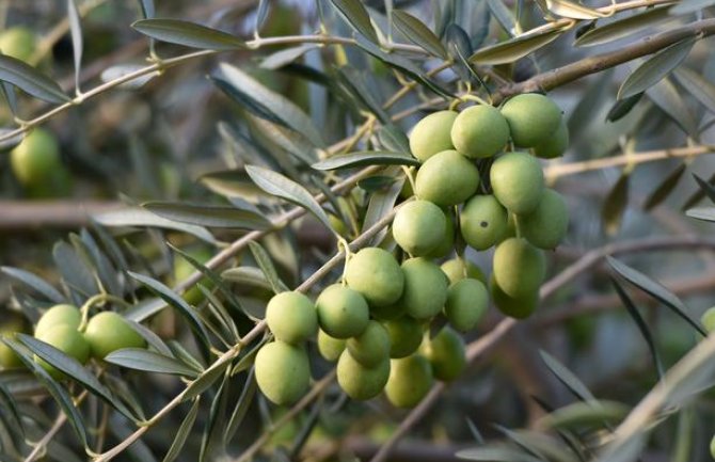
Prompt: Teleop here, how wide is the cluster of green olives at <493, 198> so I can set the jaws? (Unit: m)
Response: 0.054 meters.

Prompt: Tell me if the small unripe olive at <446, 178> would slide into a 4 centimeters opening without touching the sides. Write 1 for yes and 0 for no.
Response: 1

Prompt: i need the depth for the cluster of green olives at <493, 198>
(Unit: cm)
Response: 53.6 centimeters.

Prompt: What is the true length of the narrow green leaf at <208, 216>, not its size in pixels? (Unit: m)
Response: 0.049 meters.

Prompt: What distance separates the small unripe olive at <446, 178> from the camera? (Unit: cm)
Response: 52.6 centimeters.

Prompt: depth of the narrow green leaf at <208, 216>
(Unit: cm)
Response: 60.2 centimeters.

